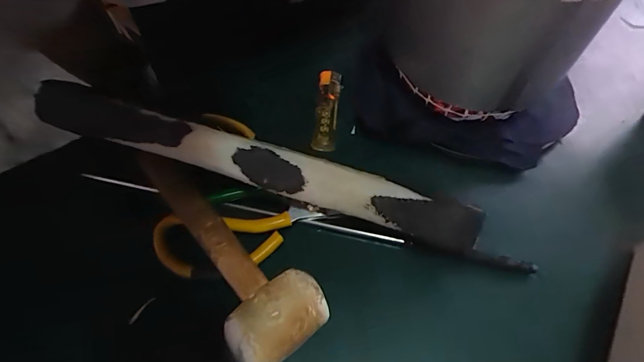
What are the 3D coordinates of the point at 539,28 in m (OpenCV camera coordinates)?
(0.168, -0.118, 0.309)

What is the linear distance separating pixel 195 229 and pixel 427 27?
25.3cm

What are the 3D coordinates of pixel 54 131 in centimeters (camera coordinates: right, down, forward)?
(-25.6, -4.7, 38.2)

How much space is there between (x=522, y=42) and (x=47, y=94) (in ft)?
1.17

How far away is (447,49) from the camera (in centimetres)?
33.6

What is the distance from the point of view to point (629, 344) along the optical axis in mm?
263

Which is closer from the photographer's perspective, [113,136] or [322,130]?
[113,136]

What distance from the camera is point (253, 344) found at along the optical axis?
0.23 meters

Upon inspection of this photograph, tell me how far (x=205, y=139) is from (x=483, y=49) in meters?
0.23

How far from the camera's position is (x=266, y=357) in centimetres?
23.0

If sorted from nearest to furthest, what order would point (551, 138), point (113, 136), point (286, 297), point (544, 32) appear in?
1. point (286, 297)
2. point (113, 136)
3. point (544, 32)
4. point (551, 138)

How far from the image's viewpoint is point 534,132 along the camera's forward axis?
1.178 feet

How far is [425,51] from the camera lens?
343mm

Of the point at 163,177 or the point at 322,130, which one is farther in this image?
the point at 322,130

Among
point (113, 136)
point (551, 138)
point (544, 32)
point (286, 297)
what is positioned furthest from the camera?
point (551, 138)

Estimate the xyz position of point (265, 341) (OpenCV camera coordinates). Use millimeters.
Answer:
(-33, 92, 230)

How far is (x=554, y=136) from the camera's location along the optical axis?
0.36 meters

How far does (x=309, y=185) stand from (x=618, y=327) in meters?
0.24

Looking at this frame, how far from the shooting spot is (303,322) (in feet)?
0.79

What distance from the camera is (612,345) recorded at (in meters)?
0.28

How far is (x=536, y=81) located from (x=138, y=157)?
316 millimetres

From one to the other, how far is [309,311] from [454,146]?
196 mm

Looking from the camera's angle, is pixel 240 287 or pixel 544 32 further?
pixel 544 32
